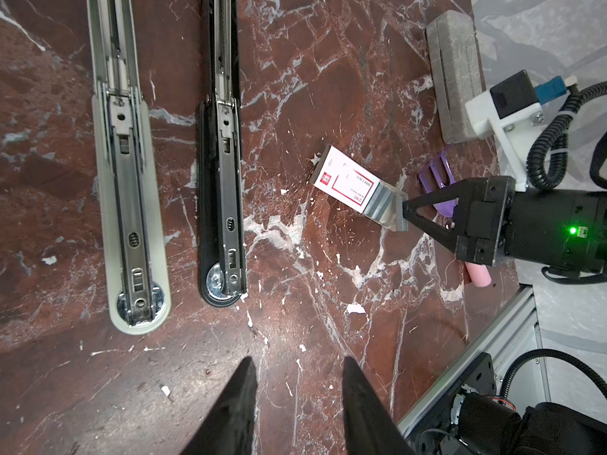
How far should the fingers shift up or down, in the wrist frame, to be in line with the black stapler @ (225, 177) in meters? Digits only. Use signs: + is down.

-0.033

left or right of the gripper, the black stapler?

left

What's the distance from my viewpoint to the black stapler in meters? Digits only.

0.189

